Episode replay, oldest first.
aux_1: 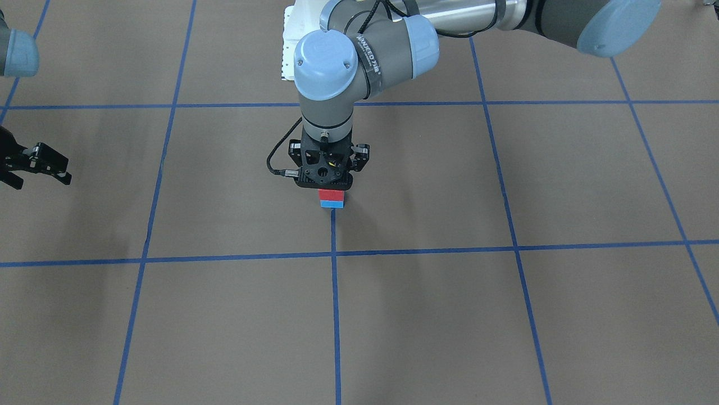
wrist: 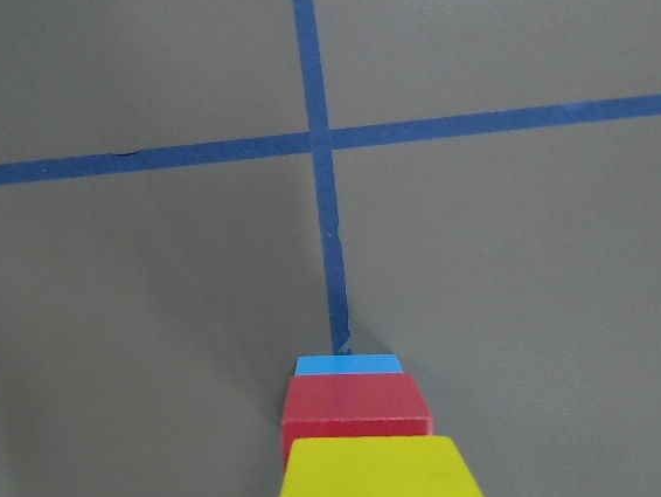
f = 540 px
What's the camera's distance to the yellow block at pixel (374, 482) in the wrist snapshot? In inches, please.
5.7 in
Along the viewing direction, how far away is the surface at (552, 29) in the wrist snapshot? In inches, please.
10.4 in
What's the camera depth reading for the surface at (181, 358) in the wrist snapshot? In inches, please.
10.9 in
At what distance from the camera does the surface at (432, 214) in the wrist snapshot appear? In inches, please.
10.7 in
